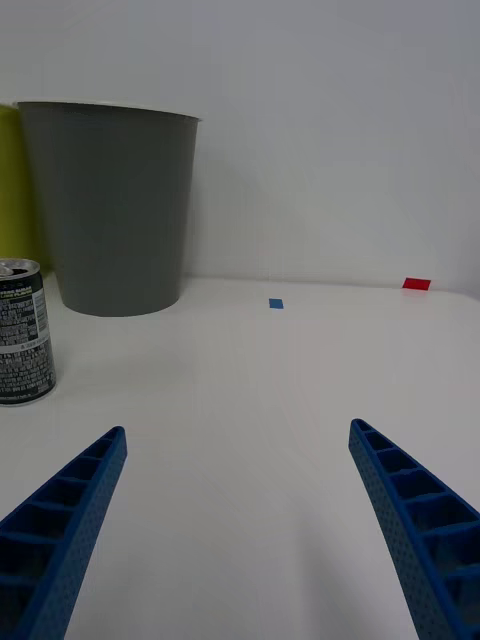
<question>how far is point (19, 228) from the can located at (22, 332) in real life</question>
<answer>0.282m</answer>
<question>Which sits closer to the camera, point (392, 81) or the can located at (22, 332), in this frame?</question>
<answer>the can located at (22, 332)</answer>
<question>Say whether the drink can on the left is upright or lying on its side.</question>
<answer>The drink can is standing upright.</answer>
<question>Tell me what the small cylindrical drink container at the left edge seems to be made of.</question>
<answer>It seems to be made of metal.</answer>
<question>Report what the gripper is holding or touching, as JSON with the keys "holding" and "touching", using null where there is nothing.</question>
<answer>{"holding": null, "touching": null}</answer>
